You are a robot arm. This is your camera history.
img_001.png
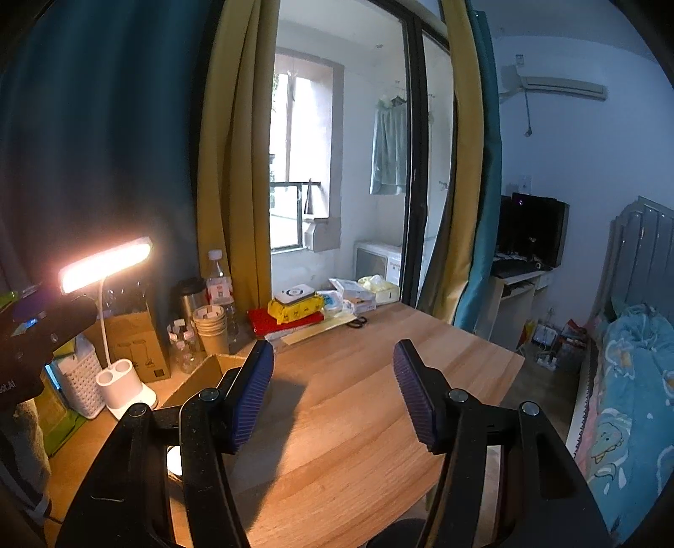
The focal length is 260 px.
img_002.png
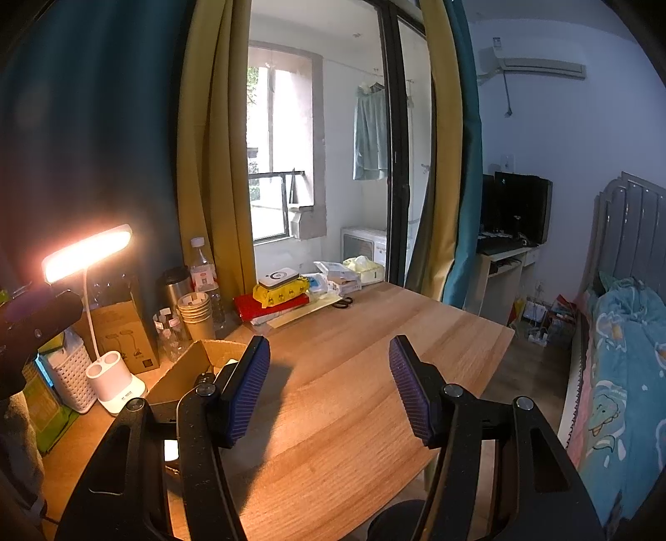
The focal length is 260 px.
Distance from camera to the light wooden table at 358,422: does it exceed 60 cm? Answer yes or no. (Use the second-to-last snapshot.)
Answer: no
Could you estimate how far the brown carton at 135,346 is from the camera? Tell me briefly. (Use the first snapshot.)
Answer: The brown carton at 135,346 sits about 38.6 cm away.
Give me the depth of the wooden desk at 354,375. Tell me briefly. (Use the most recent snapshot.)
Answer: Roughly 43.6 cm.
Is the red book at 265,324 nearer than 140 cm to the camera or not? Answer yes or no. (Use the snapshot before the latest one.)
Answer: yes
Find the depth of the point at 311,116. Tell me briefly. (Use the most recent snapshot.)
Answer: I'd say 200.3 cm.
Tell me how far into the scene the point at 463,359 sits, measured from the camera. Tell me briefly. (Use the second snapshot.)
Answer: About 43.7 cm.
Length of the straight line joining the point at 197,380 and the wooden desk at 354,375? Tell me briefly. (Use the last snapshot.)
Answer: Close to 28.0 cm.
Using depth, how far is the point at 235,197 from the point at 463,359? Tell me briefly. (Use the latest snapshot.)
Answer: Just about 61.3 cm.
